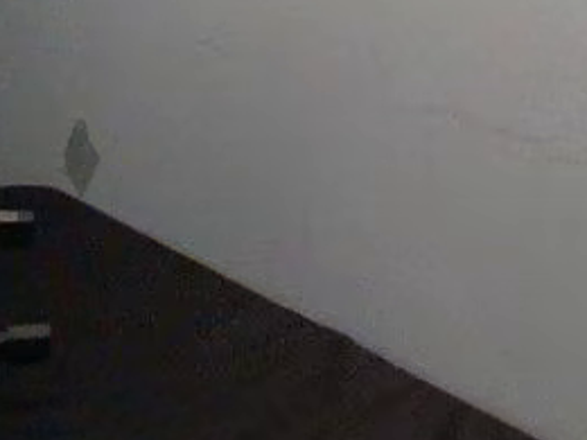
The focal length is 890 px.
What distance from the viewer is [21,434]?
52.6cm

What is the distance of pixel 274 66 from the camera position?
0.638m

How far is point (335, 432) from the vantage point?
522mm

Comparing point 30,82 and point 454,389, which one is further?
point 30,82

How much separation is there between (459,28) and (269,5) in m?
0.170

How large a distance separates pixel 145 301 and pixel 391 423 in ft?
0.782

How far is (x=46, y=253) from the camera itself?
77.2 cm

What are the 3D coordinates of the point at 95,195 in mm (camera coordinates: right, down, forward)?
(-189, -24, 878)

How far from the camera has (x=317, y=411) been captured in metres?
0.542

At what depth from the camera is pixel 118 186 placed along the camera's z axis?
84.5 centimetres

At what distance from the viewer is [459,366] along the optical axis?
566 mm

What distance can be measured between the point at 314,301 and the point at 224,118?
0.159 metres

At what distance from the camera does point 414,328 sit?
589 millimetres

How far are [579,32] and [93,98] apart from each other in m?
0.515

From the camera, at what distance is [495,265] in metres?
0.525

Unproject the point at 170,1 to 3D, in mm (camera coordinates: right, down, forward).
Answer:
(-97, -175, 716)

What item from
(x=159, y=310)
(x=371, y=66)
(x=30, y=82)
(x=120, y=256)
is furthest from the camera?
(x=30, y=82)

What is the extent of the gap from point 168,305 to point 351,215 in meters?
0.164

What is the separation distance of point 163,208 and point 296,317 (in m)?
0.196

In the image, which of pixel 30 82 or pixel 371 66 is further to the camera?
pixel 30 82

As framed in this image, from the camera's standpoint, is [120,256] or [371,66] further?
[120,256]

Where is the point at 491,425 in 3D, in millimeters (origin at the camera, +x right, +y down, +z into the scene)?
(118, 123, 526)

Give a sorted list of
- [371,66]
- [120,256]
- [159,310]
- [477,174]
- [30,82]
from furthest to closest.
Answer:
[30,82], [120,256], [159,310], [371,66], [477,174]
